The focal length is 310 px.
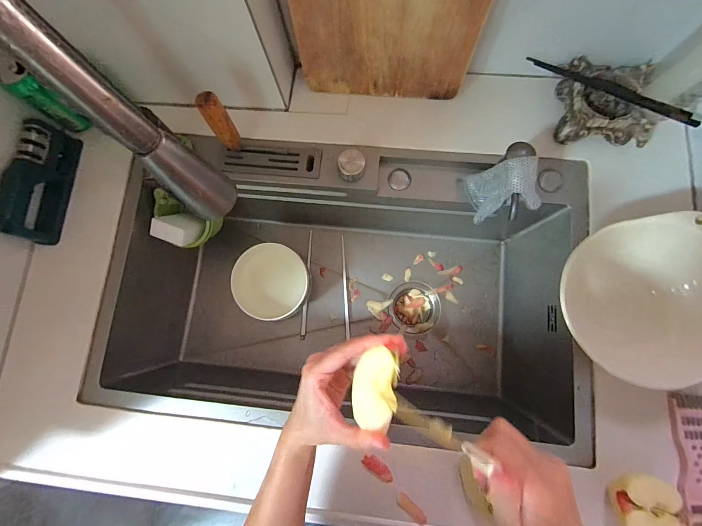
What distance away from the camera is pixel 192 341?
0.65 meters

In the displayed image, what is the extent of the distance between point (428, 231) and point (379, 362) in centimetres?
47.3

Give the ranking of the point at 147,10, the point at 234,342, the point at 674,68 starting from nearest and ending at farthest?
the point at 147,10 → the point at 674,68 → the point at 234,342

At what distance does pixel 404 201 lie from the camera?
536mm

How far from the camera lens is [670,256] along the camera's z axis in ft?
1.34

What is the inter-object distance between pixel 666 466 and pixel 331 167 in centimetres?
63.2

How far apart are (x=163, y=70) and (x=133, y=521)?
1.36 m

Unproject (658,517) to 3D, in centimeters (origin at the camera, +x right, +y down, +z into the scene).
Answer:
(37.5, 31.1, 37.3)

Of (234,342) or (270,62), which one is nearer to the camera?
(270,62)

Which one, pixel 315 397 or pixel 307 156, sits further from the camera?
pixel 307 156

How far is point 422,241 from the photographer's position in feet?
2.23

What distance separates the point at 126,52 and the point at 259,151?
209mm

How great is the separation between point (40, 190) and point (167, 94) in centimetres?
26.3

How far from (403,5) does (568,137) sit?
30.5 centimetres

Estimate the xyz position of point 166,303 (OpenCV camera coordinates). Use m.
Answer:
(-0.367, 0.081, 0.609)

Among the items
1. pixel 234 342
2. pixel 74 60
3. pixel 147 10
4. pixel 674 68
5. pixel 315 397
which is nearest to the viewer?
pixel 74 60

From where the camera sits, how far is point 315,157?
0.51 metres

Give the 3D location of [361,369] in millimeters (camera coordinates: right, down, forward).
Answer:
(9, 90, 260)

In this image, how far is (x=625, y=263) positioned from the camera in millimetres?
428

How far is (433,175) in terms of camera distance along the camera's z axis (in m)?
0.52

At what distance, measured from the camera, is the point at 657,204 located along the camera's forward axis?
0.49 meters

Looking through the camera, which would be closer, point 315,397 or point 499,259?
point 315,397

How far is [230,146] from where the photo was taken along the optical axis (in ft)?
1.57
